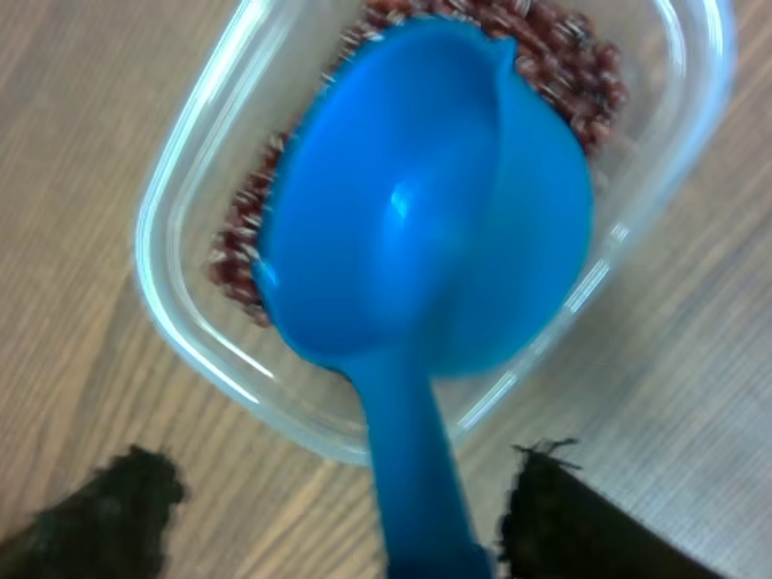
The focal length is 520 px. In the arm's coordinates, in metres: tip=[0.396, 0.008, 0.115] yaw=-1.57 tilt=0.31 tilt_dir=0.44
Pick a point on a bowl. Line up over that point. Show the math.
Bowl: at (258, 86)
Spot straight below the gripper: (390, 328)
Error right in the picture ≈ -0.055 m
Error up in the picture ≈ 0.098 m
Picture right, in the arm's axes = (cos(yaw), sin(yaw)) = (cos(-1.57), sin(-1.57)) = (0.001, -1.000)
Picture up, in the arm's axes = (-sin(yaw), cos(yaw)) = (1.000, 0.001)
Move = error right × picture right + error up × picture up = -0.055 × (0.001, -1.000) + 0.098 × (1.000, 0.001) = (0.098, 0.055) m
Goal = tip + move = (0.396, 0.008) + (0.098, 0.055) = (0.494, 0.063) m
Length of the move = √(0.098² + 0.055²) = 0.112 m
Lined up already (within 0.02 m)? 0.112 ≥ 0.02, so no
